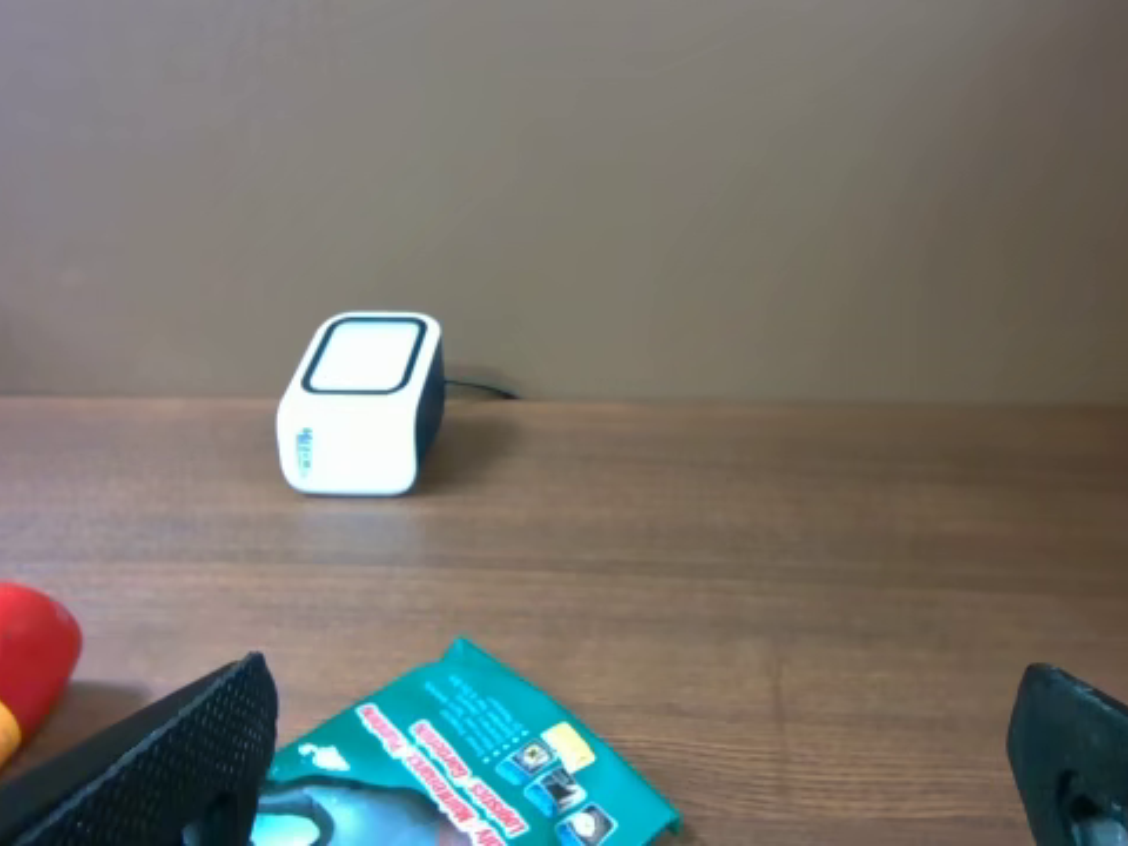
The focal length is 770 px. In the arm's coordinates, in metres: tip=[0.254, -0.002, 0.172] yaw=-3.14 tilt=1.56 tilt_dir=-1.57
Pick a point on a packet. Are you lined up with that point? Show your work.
Packet: at (464, 764)
Spot straight below the gripper: below the image
Offset right in the image ≈ -0.065 m
Offset up in the image ≈ 0.125 m
Image right, in the arm's axes = (cos(yaw), sin(yaw)) = (cos(-3.14), sin(-3.14)) = (-1.000, -0.002)
Image up, in the arm's axes = (-sin(yaw), cos(yaw)) = (0.002, -1.000)
Move = offset right × image right + offset up × image up = -0.065 × (-1.000, -0.002) + 0.125 × (0.002, -1.000) = (0.065, -0.125) m
Target = tip + move = (0.254, -0.002) + (0.065, -0.125) = (0.319, -0.127) m
Length of the move = √(0.065² + (-0.125)²) = 0.141 m
Lined up (within 0.02 m)? 0.141 ≥ 0.02, so no
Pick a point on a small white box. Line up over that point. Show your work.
Small white box: at (360, 405)
Spot straight below the gripper: below the image
Offset right in the image ≈ -0.181 m
Offset up in the image ≈ 0.367 m
Image right, in the arm's axes = (cos(yaw), sin(yaw)) = (cos(-3.14), sin(-3.14)) = (-1.000, -0.002)
Image up, in the arm's axes = (-sin(yaw), cos(yaw)) = (0.002, -1.000)
Move = offset right × image right + offset up × image up = -0.181 × (-1.000, -0.002) + 0.367 × (0.002, -1.000) = (0.182, -0.367) m
Target = tip + move = (0.254, -0.002) + (0.182, -0.367) = (0.436, -0.369) m
Length of the move = √(0.182² + (-0.367)²) = 0.410 m
Lined up before moving (within 0.02 m)? 0.410 ≥ 0.02, so no
